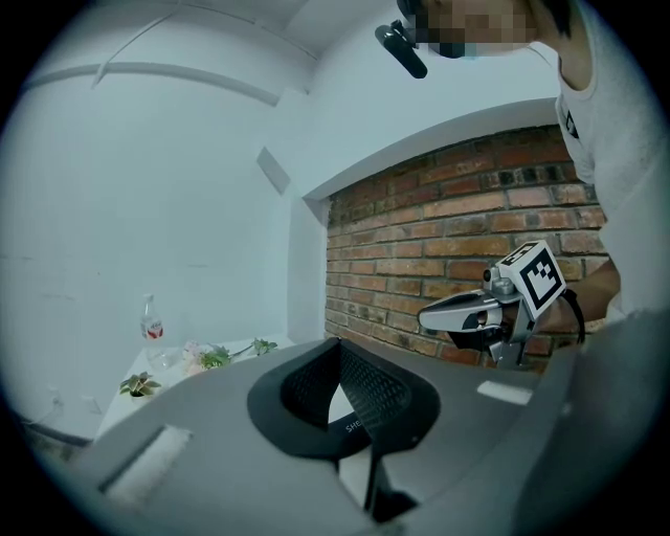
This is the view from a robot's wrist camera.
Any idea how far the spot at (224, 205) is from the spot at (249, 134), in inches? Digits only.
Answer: 18
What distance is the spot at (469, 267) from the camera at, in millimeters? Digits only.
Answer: 340
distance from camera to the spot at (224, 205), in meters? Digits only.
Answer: 0.61
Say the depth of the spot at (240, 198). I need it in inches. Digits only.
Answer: 26
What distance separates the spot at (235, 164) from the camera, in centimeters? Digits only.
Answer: 62
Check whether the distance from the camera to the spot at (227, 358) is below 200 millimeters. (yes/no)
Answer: no
